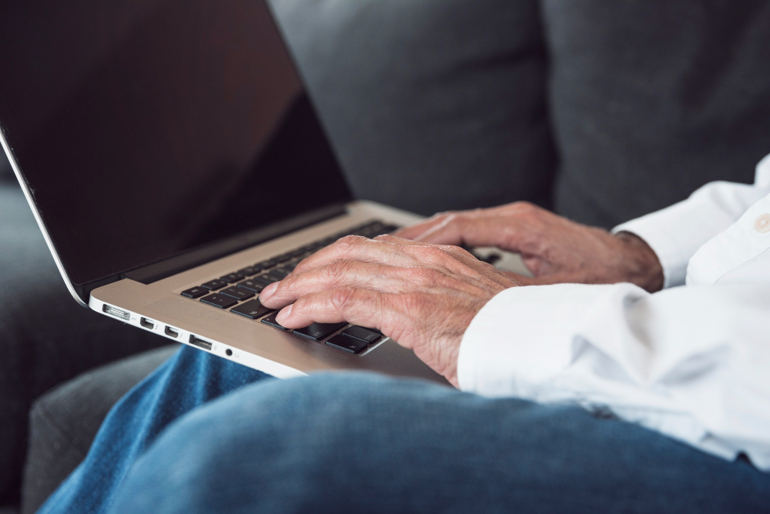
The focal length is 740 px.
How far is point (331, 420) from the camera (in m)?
0.24
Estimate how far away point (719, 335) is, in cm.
26.5
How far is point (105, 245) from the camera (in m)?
0.38
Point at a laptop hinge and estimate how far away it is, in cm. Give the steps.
Pixel: (215, 250)
Edge pixels: (79, 294), (345, 208)
Apparent size = sqrt((345 - 79)^2 + (294 - 208)^2) = 280 px
Physical size: about 16.8 cm
Depth = focal length * physical size / apparent size = 740 * 16.8 / 280 = 44.4 cm
